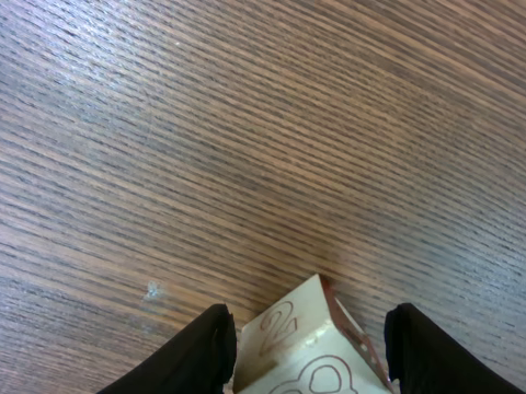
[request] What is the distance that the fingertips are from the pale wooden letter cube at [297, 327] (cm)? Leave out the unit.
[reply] 0.7
